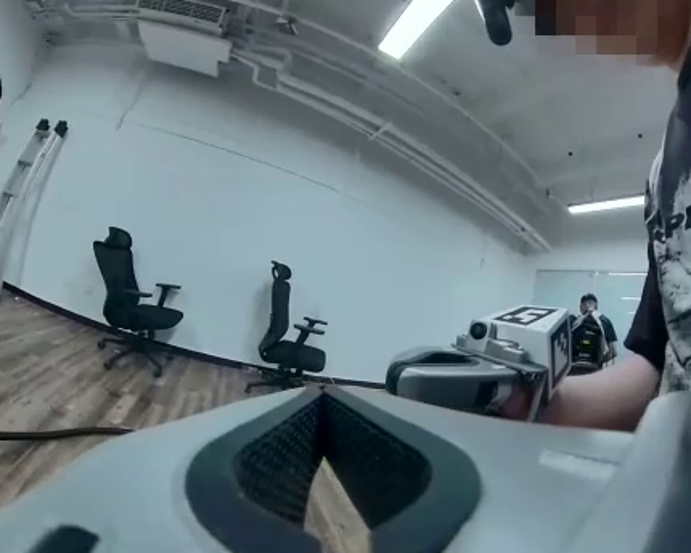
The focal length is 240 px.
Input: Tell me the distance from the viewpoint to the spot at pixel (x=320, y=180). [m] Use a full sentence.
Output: Relative to the camera, the spot at pixel (x=320, y=180) sits at a depth of 2.55 m.
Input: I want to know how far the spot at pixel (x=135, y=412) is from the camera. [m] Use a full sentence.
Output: The camera is separated from the spot at pixel (x=135, y=412) by 1.03 m.
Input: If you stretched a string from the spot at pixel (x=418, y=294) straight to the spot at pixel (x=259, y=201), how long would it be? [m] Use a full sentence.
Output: The real-world distance between the spot at pixel (x=418, y=294) and the spot at pixel (x=259, y=201) is approximately 2.24 m.
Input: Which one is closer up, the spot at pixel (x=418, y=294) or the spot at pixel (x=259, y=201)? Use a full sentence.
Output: Looking at the spot at pixel (x=418, y=294) and the spot at pixel (x=259, y=201), the camera sits closer to the spot at pixel (x=259, y=201).
